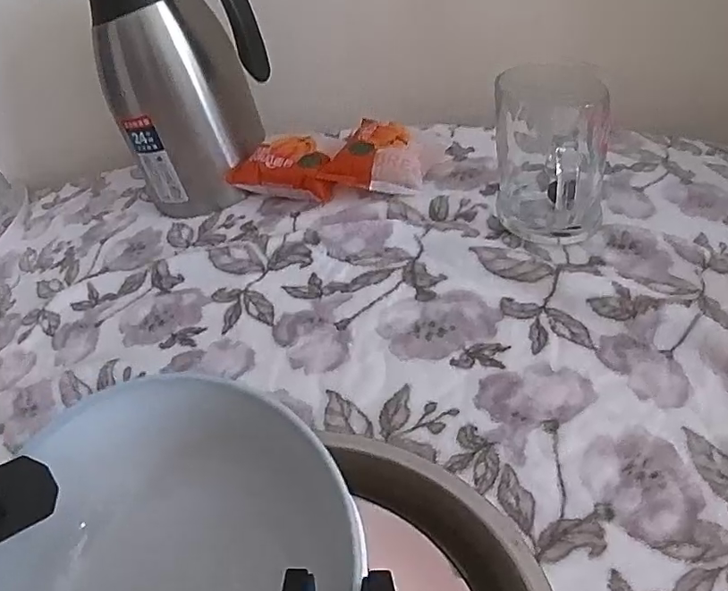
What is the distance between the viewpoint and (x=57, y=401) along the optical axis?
36.9 centimetres

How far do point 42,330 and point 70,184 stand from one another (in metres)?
0.311

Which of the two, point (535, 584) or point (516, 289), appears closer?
point (535, 584)

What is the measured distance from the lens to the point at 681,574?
21.2cm

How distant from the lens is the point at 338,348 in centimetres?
35.4

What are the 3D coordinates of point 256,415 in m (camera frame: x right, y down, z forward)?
(-0.029, 0.032, 0.142)

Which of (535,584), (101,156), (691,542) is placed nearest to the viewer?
(535,584)

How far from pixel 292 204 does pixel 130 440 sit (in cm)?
36.1

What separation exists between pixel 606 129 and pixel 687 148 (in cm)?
21.5

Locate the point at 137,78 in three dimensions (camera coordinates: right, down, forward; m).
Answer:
(-0.187, -0.200, 0.427)

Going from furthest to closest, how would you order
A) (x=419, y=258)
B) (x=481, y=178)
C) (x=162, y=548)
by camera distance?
(x=481, y=178) → (x=419, y=258) → (x=162, y=548)

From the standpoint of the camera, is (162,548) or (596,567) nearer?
(162,548)

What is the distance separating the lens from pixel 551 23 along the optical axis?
0.487 m

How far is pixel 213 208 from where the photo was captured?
20.00 inches

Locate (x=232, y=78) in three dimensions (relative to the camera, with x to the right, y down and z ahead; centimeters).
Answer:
(-11.2, -20.3, 46.4)

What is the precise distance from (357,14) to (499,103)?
9.31 inches

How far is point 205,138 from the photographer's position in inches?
18.42

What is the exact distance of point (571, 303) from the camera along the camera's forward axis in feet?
1.138

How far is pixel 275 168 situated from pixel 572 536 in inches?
14.78

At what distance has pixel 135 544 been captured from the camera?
0.143 m

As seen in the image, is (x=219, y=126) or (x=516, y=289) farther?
(x=219, y=126)

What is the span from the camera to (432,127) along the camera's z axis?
21.86 inches

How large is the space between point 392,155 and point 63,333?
1.036 feet
